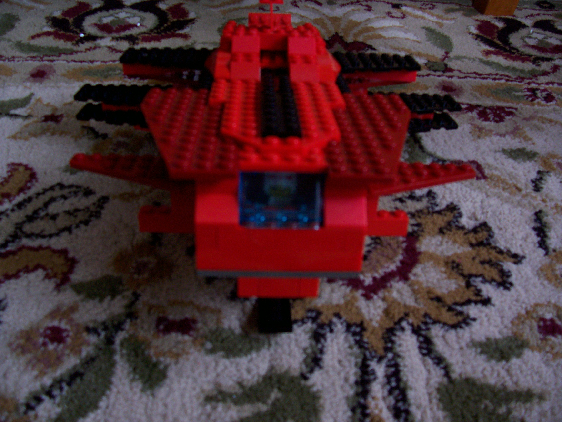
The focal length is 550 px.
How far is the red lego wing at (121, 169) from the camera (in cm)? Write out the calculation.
Opposite edges: (70, 159), (173, 184)
Real span ≈ 4.9 cm
Apparent span = √((173 - 70)² + (184 - 159)²) = 106 px
Distance = focal length × real span / apparent span = 550 × 4.9 / 106 = 25.4 cm
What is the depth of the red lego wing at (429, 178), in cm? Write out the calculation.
Opposite edges: (369, 188), (473, 168)
Real span ≈ 5.1 cm
Apparent span = √((473 - 369)² + (188 - 168)²) = 106 px
Distance = focal length × real span / apparent span = 550 × 5.1 / 106 = 26.5 cm
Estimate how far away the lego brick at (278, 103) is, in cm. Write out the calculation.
Opposite edges: (280, 69), (281, 137)
Real span ≈ 3.3 cm
Apparent span = √((281 - 280)² + (137 - 69)²) = 68 px
Distance = focal length × real span / apparent span = 550 × 3.3 / 68 = 26.7 cm
